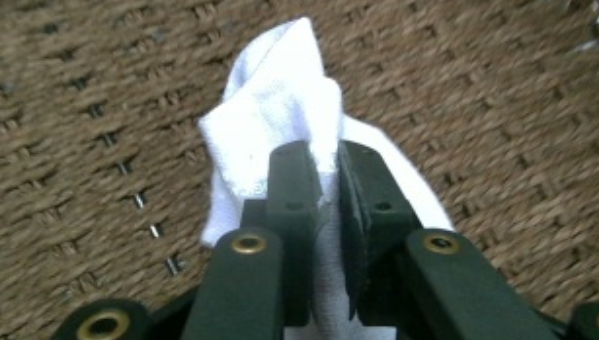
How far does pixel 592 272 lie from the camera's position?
0.492ft

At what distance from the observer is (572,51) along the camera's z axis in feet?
0.558

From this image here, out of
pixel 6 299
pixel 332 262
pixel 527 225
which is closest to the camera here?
pixel 332 262

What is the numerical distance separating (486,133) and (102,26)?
5.67 inches

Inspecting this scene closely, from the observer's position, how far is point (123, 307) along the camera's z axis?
61 millimetres

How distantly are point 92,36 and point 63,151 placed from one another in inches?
1.65

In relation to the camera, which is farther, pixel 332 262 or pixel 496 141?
pixel 496 141

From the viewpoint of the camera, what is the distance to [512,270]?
0.479 ft

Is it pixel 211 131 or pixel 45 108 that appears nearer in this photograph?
pixel 211 131

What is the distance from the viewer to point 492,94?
160mm

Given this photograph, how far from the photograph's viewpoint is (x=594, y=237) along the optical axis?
153 mm

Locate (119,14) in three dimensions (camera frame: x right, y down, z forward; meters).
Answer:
(-0.064, -0.055, 0.146)

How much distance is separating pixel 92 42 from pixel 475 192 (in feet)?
0.471

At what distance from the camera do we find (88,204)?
0.435ft

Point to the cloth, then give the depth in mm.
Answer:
(272, 102), 120 mm

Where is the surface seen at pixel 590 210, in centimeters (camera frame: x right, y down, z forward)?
(10.4, 1.4, 15.6)

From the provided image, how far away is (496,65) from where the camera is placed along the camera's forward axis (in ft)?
0.538

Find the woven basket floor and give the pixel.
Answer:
(14,112)

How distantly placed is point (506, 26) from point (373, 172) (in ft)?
0.369
